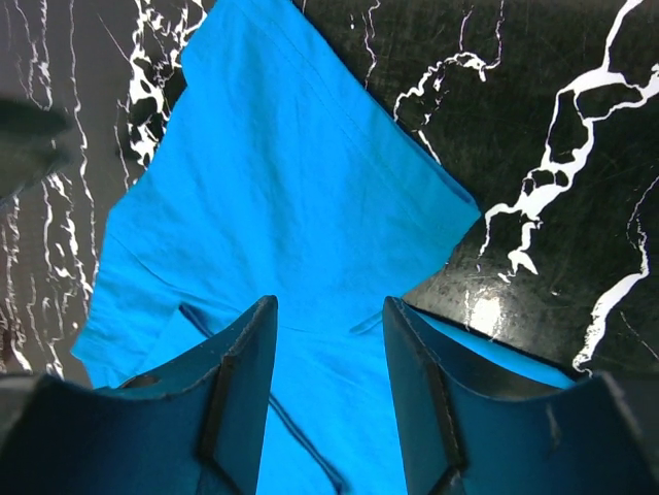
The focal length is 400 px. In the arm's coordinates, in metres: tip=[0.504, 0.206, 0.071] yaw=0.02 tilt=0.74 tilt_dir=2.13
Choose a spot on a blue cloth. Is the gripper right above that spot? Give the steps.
Blue cloth: at (282, 188)
Where the gripper would land: (378, 265)
Offset right in the image ≈ -0.053 m
Offset up in the image ≈ 0.036 m
Image right, in the arm's axes = (cos(yaw), sin(yaw)) = (cos(0.02), sin(0.02)) = (1.000, 0.020)
Image up, in the arm's axes = (-sin(yaw), cos(yaw)) = (-0.020, 1.000)
Move = offset right × image right + offset up × image up = -0.053 × (1.000, 0.020) + 0.036 × (-0.020, 1.000) = (-0.054, 0.035) m
Target = tip + move = (0.504, 0.206) + (-0.054, 0.035) = (0.450, 0.241) m
Length of the move = √((-0.054)² + 0.035²) = 0.064 m
Lined up (within 0.02 m)? 0.064 ≥ 0.02, so no
